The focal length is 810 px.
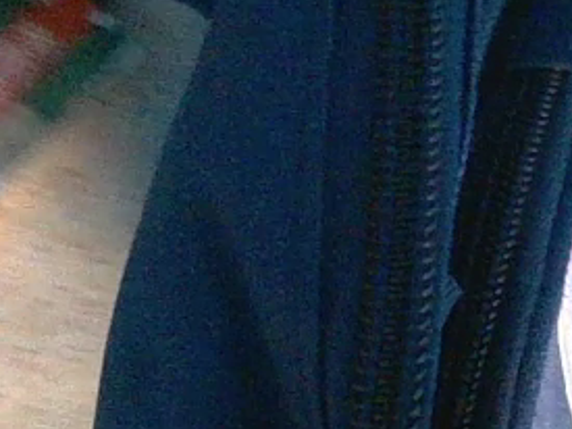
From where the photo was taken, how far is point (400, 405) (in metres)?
0.085

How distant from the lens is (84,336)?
24.9 centimetres

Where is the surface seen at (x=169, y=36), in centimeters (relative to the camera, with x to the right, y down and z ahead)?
(-3.6, -5.5, 27.1)

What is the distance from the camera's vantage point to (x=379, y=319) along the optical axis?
0.087 meters

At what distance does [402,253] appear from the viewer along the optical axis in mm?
87

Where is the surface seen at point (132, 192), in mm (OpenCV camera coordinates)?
(-47, -6, 261)

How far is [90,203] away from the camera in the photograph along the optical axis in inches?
9.96

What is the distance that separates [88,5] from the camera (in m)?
0.249

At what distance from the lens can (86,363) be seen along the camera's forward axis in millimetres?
248

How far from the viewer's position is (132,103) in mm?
263

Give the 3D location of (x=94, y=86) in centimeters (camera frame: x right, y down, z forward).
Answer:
(-5.6, -3.7, 25.3)

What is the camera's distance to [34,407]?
9.38 inches
